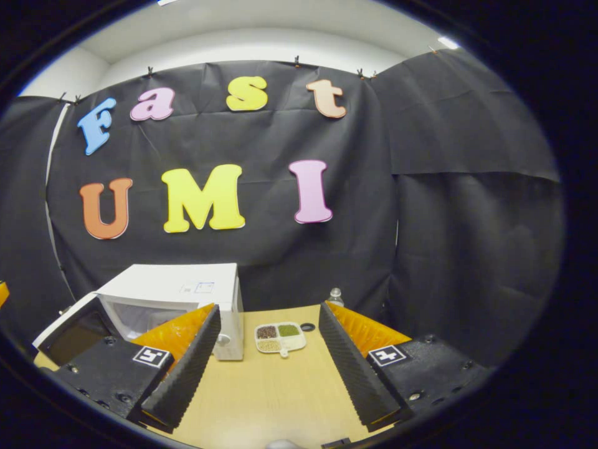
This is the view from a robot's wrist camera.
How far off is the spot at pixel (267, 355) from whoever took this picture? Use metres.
0.472 m

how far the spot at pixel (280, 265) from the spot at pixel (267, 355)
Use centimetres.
44.2 cm

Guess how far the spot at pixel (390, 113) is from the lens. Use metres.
0.821 m

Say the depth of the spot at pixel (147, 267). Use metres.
0.554 m

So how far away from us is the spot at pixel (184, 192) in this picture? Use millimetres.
725 mm

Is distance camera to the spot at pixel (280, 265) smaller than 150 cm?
yes

